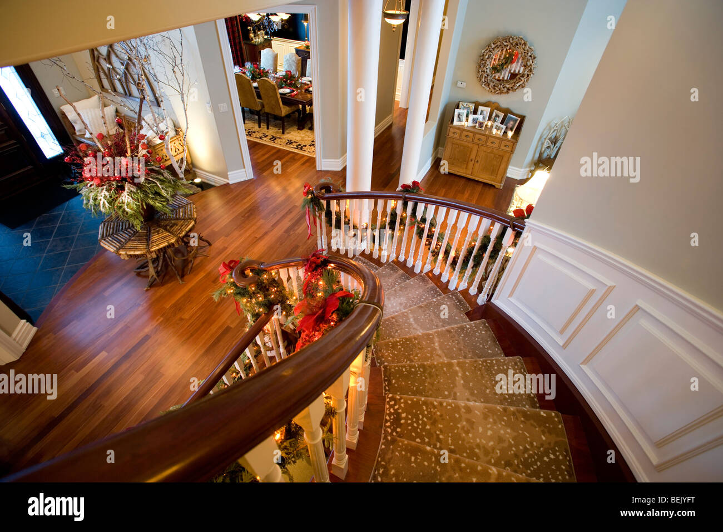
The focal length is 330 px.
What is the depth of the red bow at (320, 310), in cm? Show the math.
Opposite edges: (296, 329), (352, 293)
True span ≈ 27.5 cm
Apparent span = √((352 - 296)² + (329 - 293)²) = 67 px
Distance = focal length × true span / apparent span = 330 × 27.5 / 67 = 135.4 cm
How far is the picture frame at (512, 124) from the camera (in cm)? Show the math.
Opposite edges: (517, 116), (507, 138)
True span ≈ 39.8 cm
Apparent span = √((517 - 507)² + (138 - 116)²) = 24 px
Distance = focal length × true span / apparent span = 330 × 39.8 / 24 = 547.2 cm
